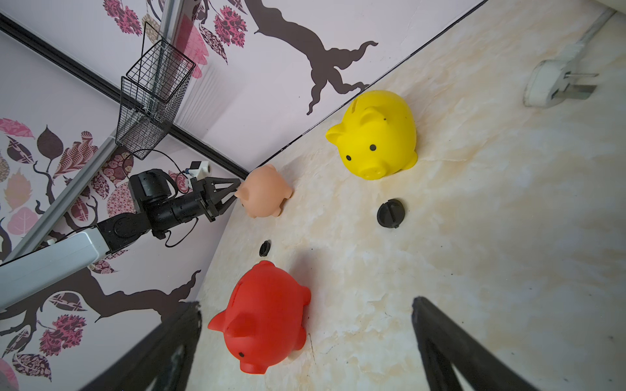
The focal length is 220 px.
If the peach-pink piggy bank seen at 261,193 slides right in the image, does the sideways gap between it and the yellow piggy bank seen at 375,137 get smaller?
yes

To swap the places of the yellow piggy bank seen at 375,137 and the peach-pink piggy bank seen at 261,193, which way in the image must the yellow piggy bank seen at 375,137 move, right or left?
left

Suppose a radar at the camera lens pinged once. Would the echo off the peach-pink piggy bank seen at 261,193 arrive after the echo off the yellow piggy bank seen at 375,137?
yes

